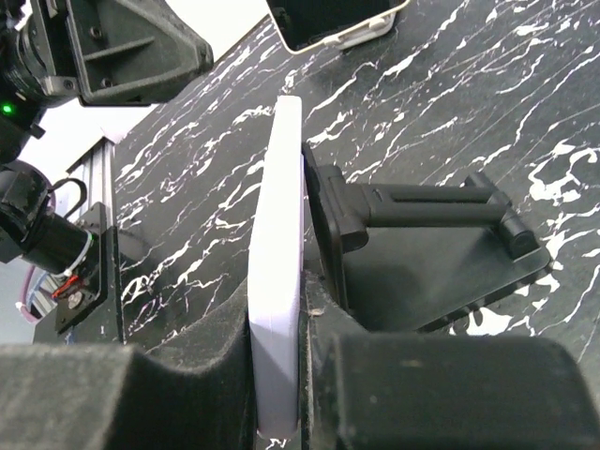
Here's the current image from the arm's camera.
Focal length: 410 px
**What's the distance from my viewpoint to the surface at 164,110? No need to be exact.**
64 cm

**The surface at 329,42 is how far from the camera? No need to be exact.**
42 cm

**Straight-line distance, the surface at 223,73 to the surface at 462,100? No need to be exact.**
39 cm

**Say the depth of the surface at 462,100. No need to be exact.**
30 cm

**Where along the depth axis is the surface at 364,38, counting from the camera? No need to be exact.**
41 cm

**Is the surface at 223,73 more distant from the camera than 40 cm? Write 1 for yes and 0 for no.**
1

